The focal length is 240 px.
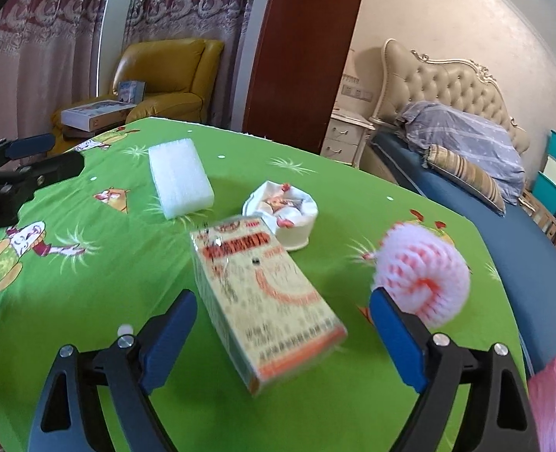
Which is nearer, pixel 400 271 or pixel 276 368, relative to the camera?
pixel 276 368

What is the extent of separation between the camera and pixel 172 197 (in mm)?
214

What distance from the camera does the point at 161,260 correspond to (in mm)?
185

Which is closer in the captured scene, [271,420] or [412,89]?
[271,420]

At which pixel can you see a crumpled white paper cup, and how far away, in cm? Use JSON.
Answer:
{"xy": [285, 213], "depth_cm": 21.1}

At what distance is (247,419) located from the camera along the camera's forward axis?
10.4 centimetres

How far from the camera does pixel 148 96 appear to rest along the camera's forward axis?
1.210 m

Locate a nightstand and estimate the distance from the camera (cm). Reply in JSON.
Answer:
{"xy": [347, 134], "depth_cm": 150.5}

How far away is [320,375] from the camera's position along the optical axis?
13.4cm

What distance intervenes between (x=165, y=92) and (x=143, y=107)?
0.540 metres

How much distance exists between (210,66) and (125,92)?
0.587m

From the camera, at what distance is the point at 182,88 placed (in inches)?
50.04

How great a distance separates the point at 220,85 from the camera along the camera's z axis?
1.501 meters

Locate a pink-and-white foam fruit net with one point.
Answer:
[422,277]

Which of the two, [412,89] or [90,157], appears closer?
[90,157]

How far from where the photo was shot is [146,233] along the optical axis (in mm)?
205

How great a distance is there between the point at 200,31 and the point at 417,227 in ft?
6.428

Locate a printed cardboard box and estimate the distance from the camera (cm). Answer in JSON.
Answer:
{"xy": [263, 299], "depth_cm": 11.8}

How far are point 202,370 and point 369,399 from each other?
112 mm

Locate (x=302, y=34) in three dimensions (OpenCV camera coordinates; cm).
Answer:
(6.9, -56.6, 53.5)

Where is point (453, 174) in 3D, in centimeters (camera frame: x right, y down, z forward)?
(90.4, -26.7, 96.7)
